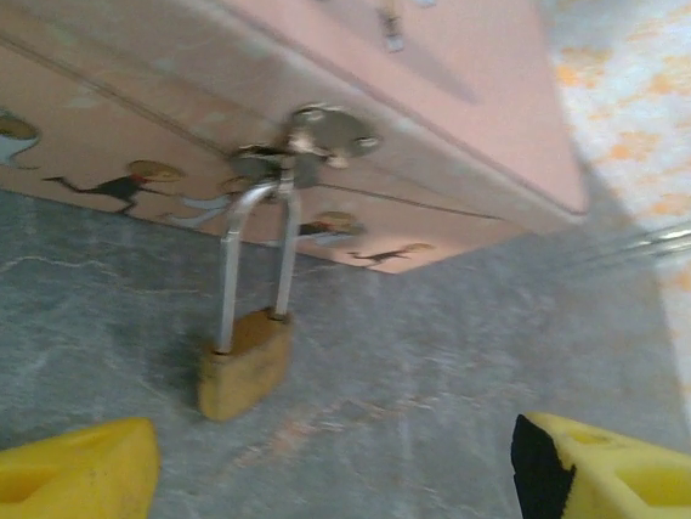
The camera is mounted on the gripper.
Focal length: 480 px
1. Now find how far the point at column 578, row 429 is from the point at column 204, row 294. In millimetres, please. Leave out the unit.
111
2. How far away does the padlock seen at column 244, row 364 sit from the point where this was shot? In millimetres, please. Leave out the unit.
131
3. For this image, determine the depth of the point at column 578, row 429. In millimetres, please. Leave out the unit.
84
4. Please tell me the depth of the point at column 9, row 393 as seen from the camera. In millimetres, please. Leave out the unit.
108
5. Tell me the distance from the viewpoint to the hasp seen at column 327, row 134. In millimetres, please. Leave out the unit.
98
